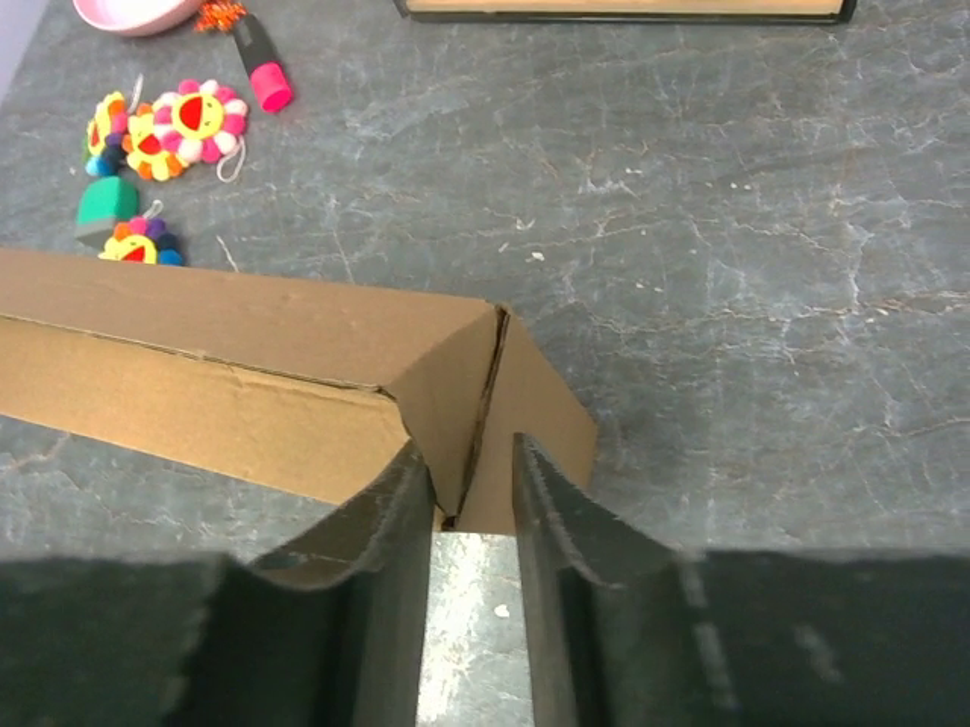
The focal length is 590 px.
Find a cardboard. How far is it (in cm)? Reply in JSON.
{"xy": [369, 370], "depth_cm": 12.9}
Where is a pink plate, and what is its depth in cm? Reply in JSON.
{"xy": [132, 23], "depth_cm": 51.1}
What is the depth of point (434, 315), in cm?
15.3
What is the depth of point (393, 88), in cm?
43.1
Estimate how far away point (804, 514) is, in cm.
28.0
